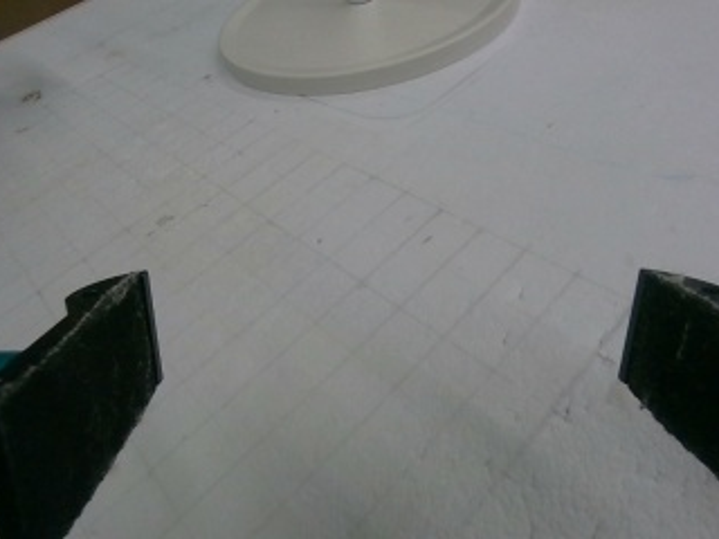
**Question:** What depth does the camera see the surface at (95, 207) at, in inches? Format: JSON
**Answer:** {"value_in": 9.8}

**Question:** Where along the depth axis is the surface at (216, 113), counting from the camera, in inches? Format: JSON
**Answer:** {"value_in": 11.5}

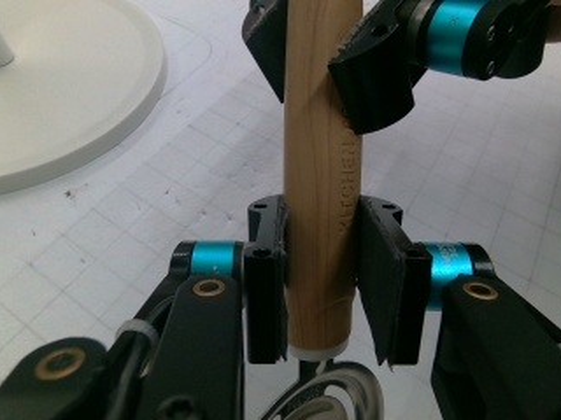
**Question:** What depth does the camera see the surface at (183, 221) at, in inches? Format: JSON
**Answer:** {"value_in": 8.0}

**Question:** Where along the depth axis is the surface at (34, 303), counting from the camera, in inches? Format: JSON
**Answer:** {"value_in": 6.9}

